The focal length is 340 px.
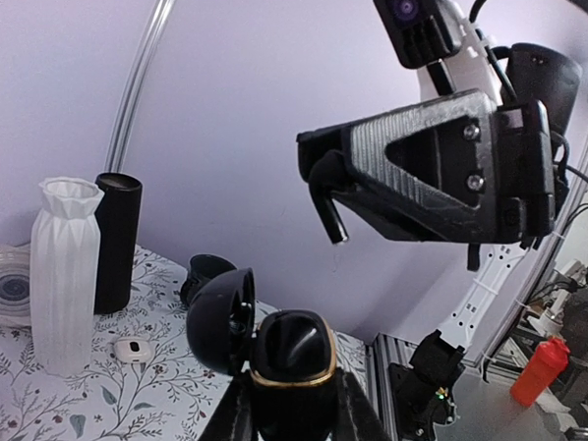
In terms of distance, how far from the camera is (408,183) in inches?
4.23

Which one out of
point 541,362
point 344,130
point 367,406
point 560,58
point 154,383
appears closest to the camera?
point 367,406

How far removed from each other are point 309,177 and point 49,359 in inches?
15.83

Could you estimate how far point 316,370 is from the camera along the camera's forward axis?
79mm

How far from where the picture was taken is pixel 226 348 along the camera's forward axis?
2.96 inches

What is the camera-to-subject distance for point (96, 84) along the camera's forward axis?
1.863 feet

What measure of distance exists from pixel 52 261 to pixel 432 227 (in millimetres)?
328

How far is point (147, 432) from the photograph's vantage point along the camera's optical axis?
1.023 ft

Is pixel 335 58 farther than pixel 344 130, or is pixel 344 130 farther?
pixel 335 58

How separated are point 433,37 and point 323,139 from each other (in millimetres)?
90

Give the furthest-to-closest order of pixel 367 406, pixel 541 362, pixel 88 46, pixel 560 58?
pixel 541 362, pixel 88 46, pixel 560 58, pixel 367 406

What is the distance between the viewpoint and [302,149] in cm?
11.3

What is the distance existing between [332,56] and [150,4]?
0.429 m

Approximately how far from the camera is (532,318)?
3.666 ft

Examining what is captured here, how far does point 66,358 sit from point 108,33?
1.927 ft

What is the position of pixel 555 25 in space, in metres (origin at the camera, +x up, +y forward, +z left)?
(0.437, 0.503, -0.587)

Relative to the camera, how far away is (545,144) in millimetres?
115

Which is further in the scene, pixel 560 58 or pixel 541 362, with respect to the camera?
pixel 541 362

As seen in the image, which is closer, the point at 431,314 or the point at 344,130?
the point at 344,130

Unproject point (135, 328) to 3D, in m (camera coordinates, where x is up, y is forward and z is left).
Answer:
(-0.170, 0.469, 0.249)

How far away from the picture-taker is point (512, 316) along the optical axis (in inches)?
25.90

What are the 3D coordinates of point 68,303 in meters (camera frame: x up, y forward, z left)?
(-0.088, 0.294, 0.239)

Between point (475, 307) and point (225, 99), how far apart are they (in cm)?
61.2
